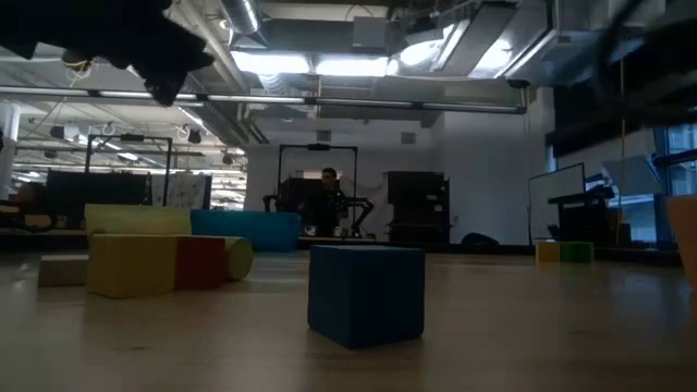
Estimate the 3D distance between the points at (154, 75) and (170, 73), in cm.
1.8
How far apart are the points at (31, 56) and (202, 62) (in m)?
0.197
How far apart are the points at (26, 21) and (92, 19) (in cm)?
7.5
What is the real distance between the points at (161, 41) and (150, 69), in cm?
4.7
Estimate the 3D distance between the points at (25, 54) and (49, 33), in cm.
5.6
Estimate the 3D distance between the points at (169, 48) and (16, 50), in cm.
17.8
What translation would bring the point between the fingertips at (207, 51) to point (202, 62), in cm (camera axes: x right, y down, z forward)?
-0.8, 0.9, 0.6
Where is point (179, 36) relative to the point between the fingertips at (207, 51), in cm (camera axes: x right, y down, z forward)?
-2.1, -0.8, -1.7
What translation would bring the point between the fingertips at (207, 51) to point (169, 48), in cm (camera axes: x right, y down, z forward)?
-3.0, 0.4, -1.6
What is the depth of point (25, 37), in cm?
37.5
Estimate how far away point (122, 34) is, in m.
0.325
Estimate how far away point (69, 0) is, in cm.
28.7
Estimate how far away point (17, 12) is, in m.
0.349
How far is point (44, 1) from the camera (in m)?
0.344
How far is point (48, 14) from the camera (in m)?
0.344
